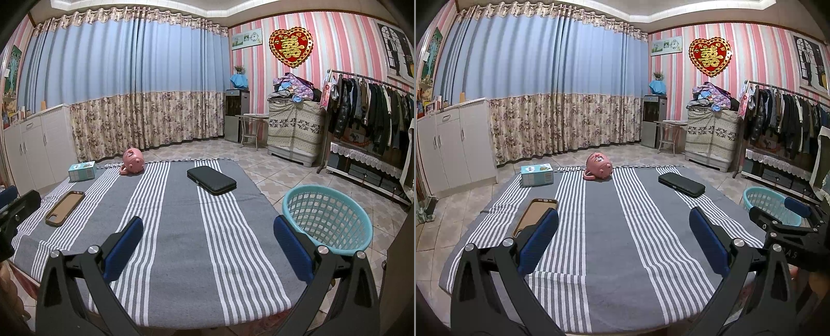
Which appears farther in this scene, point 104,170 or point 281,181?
point 281,181

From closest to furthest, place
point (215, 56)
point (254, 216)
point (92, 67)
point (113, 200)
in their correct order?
point (254, 216)
point (113, 200)
point (92, 67)
point (215, 56)

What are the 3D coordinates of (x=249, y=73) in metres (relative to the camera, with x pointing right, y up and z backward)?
(0.797, 1.841, -2.575)

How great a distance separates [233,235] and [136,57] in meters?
2.624

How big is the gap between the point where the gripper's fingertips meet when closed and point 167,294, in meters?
0.135

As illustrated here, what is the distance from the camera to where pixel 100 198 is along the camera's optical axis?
0.354 m

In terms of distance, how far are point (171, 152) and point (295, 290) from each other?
2.384 metres

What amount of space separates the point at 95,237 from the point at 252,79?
315.8 cm

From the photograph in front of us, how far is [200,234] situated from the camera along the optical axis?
0.264m

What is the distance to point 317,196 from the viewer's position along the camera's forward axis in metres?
0.370

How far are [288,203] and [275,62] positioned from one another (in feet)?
9.053

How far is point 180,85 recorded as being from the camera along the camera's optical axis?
2.424m

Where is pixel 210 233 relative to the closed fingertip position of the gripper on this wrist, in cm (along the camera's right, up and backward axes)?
(0.5, -7.7, -14.0)

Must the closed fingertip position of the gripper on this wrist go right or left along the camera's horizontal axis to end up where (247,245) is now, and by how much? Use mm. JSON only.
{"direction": "right", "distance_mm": 64}

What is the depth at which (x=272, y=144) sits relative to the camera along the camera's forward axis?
2.174m

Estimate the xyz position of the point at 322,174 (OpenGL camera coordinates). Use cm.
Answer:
(142.7, -5.7, -159.5)

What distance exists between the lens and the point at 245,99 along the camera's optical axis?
2.694m

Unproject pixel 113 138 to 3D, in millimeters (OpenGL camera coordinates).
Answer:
(-1408, 462, -2064)

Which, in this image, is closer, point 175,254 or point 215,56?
point 175,254

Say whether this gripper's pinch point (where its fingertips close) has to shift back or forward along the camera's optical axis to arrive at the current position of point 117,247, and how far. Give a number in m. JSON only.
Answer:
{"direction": "back", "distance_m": 0.061}

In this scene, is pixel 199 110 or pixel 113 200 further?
pixel 199 110

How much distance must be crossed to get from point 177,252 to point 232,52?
361.3cm

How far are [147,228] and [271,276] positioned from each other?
0.754 ft

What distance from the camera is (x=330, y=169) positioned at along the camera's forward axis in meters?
1.589

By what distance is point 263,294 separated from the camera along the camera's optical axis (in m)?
0.148

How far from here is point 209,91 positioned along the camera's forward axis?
274.6 centimetres

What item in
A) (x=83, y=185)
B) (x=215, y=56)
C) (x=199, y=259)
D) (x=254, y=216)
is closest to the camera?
(x=199, y=259)
